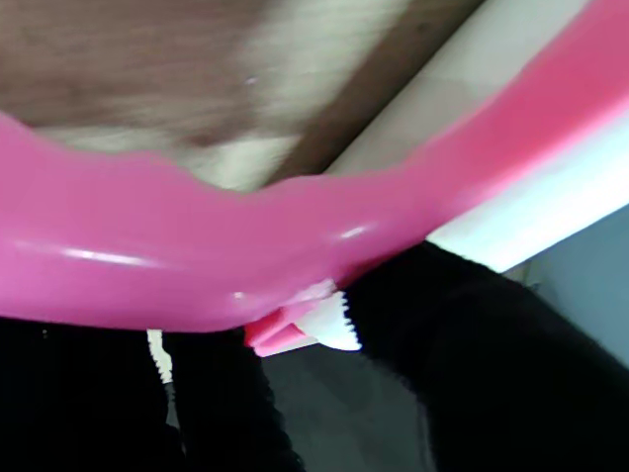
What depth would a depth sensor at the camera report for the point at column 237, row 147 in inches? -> ~4.8 in.
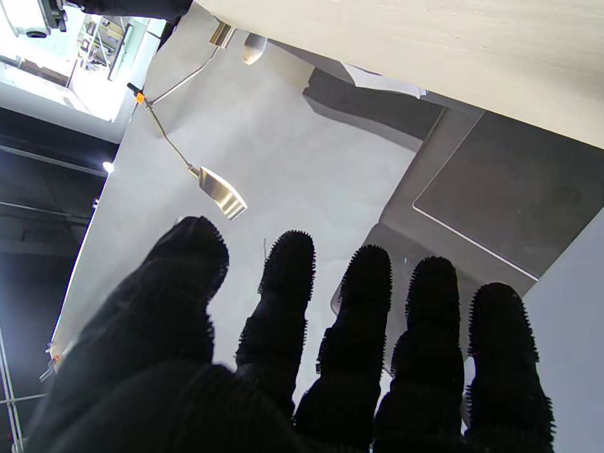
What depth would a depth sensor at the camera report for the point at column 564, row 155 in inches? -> ~16.4 in.
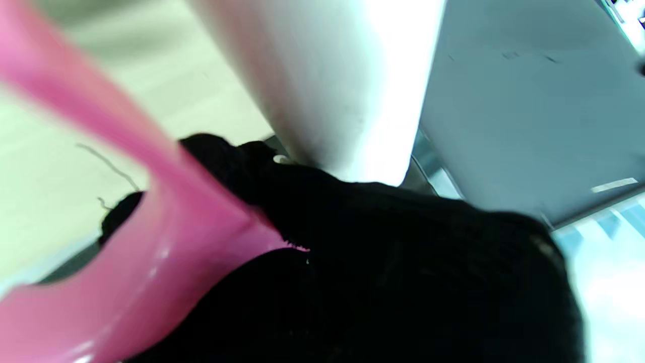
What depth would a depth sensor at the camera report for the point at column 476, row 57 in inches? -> ~9.7 in.
